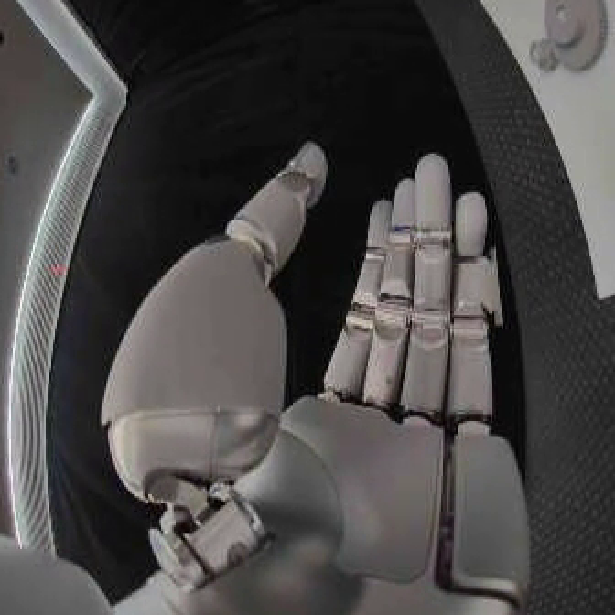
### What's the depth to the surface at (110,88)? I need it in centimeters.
About 110.5 cm

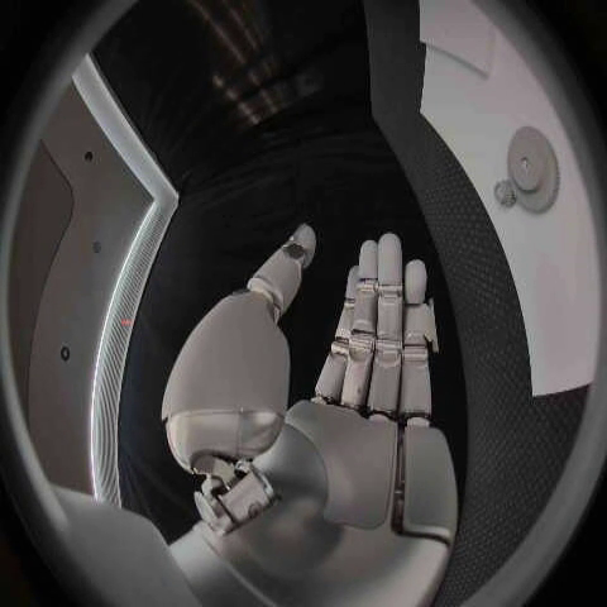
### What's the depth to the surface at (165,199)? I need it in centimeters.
About 122.6 cm

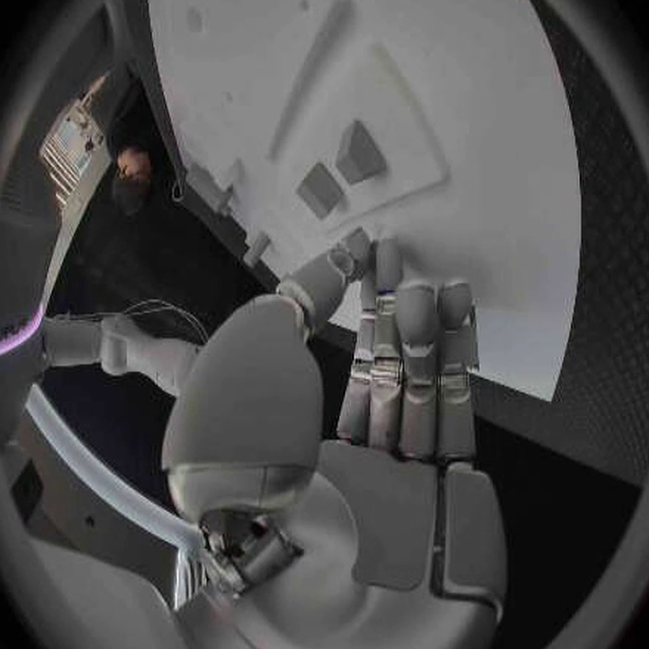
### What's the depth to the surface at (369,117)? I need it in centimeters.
About 6.4 cm

